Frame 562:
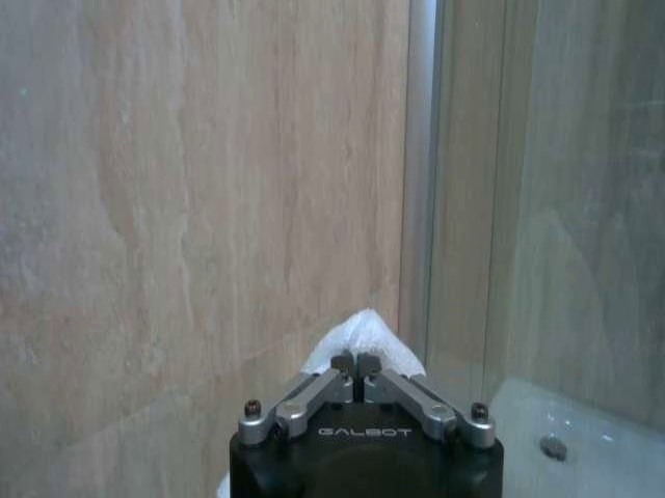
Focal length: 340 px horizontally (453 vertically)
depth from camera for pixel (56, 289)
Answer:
8.6 inches.
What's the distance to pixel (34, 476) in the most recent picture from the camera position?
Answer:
8.7 inches.
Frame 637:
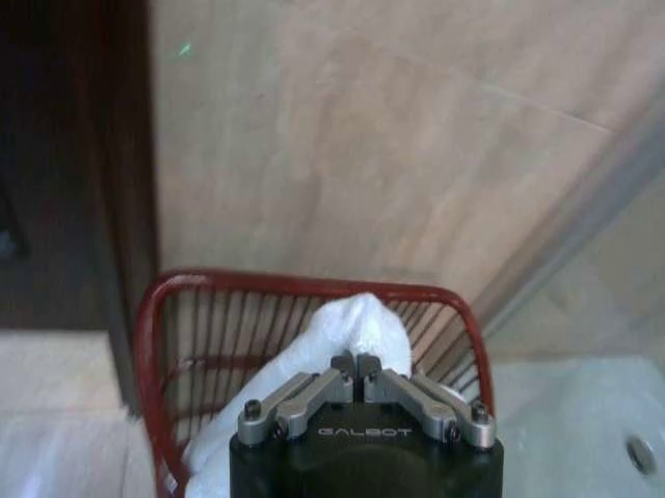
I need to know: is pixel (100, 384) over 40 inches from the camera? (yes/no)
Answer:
No.
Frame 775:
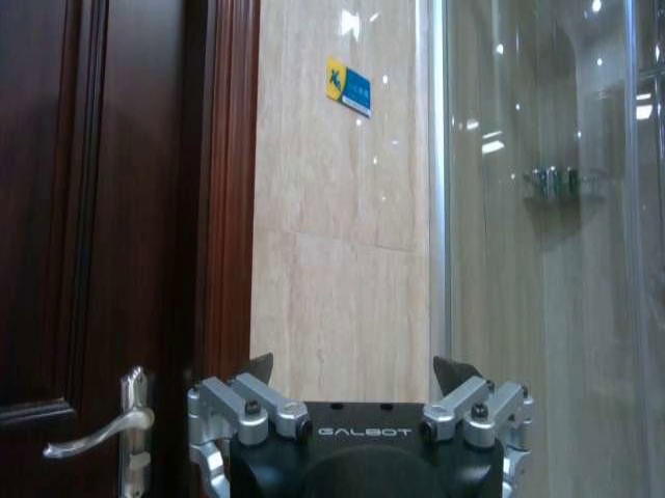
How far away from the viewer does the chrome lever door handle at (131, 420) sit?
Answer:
17.6 inches.
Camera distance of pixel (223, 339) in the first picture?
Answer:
12.5 inches.
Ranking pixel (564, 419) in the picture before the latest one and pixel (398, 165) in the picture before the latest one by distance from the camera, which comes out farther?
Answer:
Pixel (564, 419) in the picture before the latest one.
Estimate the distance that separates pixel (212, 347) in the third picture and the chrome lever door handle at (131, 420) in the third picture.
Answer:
5.0 inches.
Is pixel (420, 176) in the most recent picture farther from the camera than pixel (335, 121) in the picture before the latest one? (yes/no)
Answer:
Yes.
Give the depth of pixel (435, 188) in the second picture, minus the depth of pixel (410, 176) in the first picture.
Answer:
-5.1 inches.
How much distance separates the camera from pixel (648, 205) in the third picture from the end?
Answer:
14.7 inches.
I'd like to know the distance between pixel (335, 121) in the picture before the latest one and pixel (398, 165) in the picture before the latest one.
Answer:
3.2 inches.
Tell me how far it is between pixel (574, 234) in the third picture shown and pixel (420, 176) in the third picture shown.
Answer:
13.1 inches.
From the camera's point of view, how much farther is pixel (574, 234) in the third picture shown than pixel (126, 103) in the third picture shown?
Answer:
5.5 inches.
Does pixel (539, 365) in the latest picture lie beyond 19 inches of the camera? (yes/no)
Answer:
Yes.
